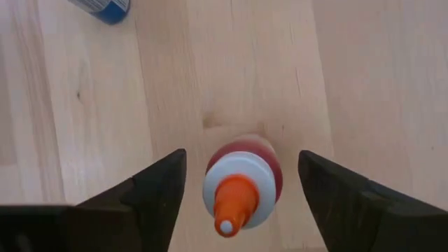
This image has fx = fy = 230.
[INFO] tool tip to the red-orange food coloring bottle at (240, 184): 1.3 inches.
